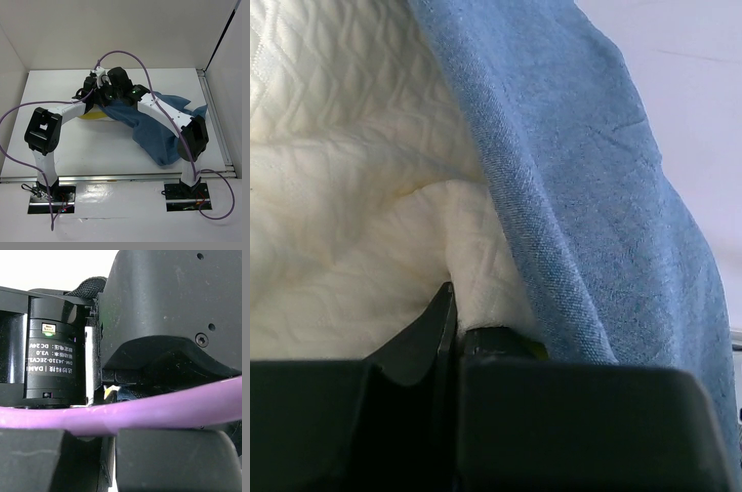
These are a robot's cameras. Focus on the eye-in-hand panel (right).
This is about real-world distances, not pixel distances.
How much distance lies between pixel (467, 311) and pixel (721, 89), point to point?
Close to 60.7 centimetres.

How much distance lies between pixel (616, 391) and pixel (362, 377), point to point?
Close to 2.3 centimetres.

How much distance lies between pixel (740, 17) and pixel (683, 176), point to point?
Close to 23.0 centimetres.

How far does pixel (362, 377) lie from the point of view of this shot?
About 3.8 centimetres from the camera.

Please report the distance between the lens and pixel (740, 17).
Looks like 51.0 centimetres.

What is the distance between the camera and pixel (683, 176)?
Depth: 66.3 centimetres.

